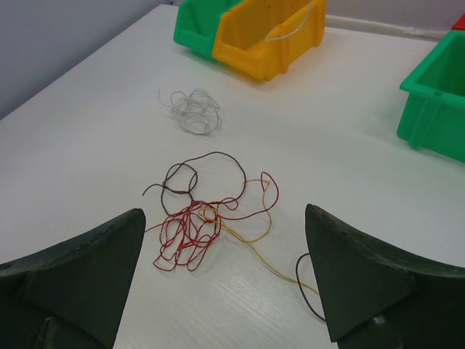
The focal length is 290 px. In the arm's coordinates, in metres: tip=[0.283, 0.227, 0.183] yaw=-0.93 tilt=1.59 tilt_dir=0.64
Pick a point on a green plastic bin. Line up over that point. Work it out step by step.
Green plastic bin: pixel (431, 123)
Going straight down, the gripper lands at: (266, 307)
Gap right in the picture ≈ 0.197 m
Gap up in the picture ≈ 0.155 m
Picture right, in the arm's axes = (cos(yaw), sin(yaw)) = (cos(-0.93), sin(-0.93)) = (0.598, -0.802)
Picture up, in the arm's axes = (-sin(yaw), cos(yaw)) = (0.802, 0.598)
Move = gap right * picture right + gap up * picture up = 0.197 * (0.598, -0.802) + 0.155 * (0.802, 0.598) = (0.242, -0.065) m
New position = tip + move = (0.283, 0.227) + (0.242, -0.065) = (0.525, 0.162) m
Distance to move = sqrt(0.242^2 + (-0.065)^2) = 0.251 m
Lined up to begin with (within 0.02 m)? 0.251 >= 0.02, so no
